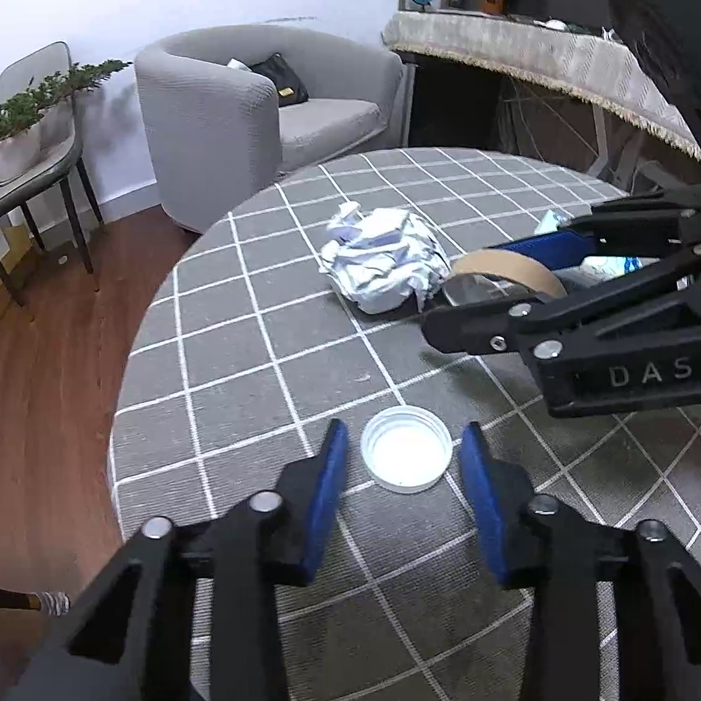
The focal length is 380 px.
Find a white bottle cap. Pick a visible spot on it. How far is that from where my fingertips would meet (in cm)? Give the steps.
Where the fingertips would meet: at (402, 433), depth ≈ 13.1 cm
White bottle cap: at (407, 445), depth ≈ 12.9 cm
Ahead = object depth − fingertip depth = 12.9 − 13.1 = -0.2 cm
Right of the fingertips ≈ 0.2 cm
Down from the fingertips ≈ 0.4 cm
Straight-line distance = √(ahead² + right² + down²) = √((-0.2)² + 0.2² + 0.4²) = 0.5 cm
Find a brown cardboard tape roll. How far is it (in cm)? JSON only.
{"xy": [500, 264], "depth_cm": 15.3}
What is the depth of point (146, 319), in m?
0.163
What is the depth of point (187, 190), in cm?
82.8
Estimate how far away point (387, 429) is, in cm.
13.2
